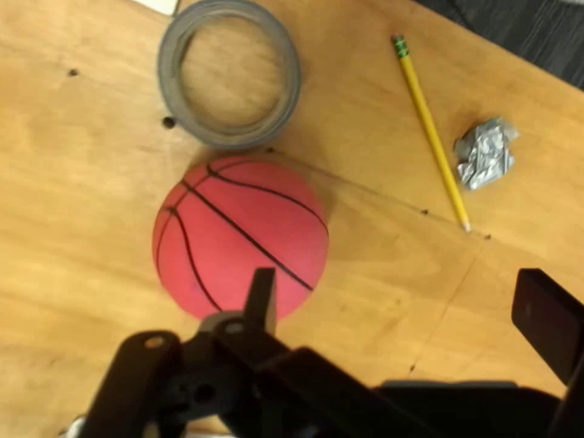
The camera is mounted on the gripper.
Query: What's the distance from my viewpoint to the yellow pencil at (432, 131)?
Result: ~35.3 centimeters.
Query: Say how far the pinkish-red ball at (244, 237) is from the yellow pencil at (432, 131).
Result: ~17.9 centimeters.
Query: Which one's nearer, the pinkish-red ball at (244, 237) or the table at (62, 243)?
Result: The pinkish-red ball.
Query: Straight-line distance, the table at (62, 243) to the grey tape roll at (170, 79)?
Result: ~17.0 centimeters.
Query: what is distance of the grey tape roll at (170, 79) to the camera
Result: ~28.4 centimeters.
